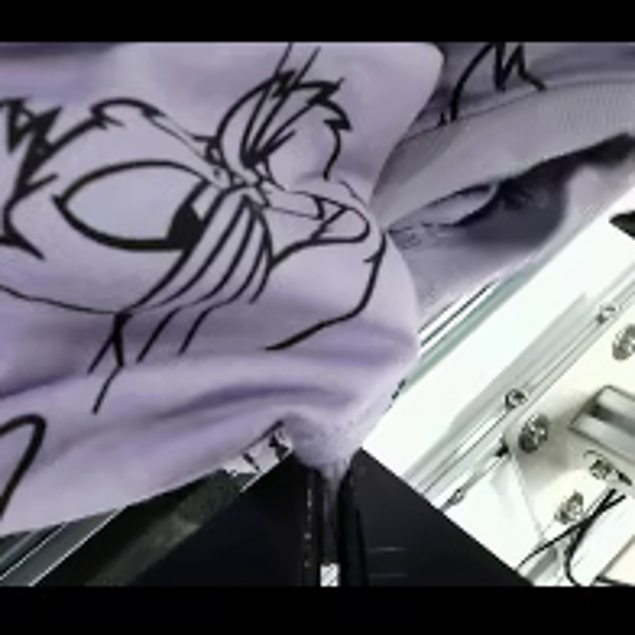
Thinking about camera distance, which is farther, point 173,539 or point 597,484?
point 597,484

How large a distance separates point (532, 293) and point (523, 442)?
7.0 centimetres

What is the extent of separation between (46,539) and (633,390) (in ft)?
0.96

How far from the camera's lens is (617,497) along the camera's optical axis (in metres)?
0.44

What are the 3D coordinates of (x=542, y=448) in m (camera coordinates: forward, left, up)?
(0.377, -0.108, -0.063)

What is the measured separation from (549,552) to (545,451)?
0.08 m

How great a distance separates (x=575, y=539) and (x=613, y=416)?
0.289 ft

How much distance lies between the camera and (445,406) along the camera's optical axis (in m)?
0.36

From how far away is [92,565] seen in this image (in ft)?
0.90

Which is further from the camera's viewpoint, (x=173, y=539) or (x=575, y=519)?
(x=575, y=519)

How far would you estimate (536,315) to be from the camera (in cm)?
37.3

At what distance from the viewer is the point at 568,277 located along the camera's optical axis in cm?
37.5

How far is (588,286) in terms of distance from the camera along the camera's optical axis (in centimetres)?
38.6

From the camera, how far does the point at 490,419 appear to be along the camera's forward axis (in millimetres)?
370

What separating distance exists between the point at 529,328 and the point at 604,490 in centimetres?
11.4

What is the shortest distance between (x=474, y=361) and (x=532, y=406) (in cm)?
3.6

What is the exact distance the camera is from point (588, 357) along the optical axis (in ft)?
1.23

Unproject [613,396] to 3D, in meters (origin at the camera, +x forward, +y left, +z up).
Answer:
(0.385, -0.145, -0.039)

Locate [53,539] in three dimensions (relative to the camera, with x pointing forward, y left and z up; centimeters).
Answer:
(26.8, 9.2, -7.8)

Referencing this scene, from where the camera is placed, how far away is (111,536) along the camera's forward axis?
0.28m
